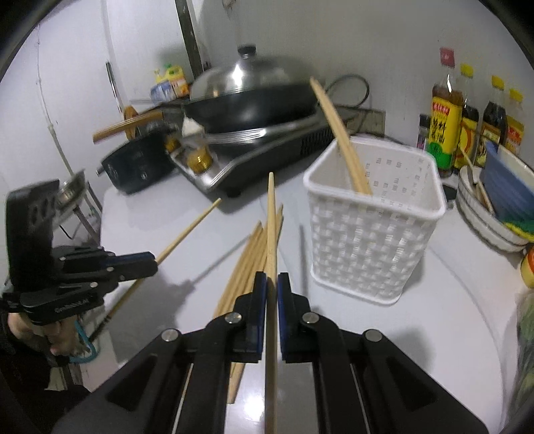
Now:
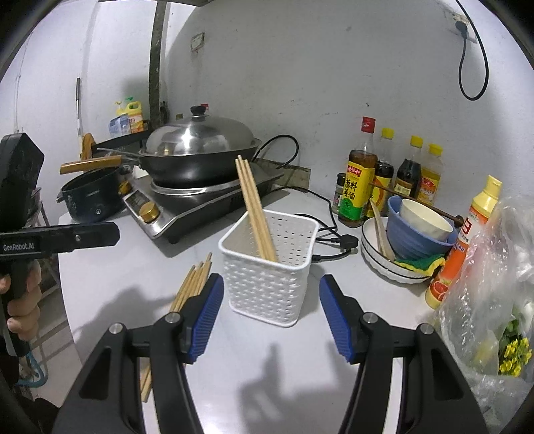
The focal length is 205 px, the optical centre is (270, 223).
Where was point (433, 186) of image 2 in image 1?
[518, 137]
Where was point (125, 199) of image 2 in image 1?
[173, 157]
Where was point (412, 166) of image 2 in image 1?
[497, 111]
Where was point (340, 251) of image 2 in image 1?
hidden
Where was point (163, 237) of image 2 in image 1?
[220, 189]
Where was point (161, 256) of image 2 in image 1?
[219, 214]
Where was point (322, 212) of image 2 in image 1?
hidden
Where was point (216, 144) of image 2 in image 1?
[275, 78]
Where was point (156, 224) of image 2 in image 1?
[209, 174]
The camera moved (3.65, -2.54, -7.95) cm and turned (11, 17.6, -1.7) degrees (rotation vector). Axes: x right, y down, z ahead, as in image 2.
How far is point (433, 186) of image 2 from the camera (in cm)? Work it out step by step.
Same point in image 1: (518, 137)
Lens distortion: too large to triangulate
Depth ≈ 36.7 cm
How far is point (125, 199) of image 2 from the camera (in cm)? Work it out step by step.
Same point in image 1: (173, 157)
Lens distortion: too large to triangulate
Depth ≈ 43.6 cm
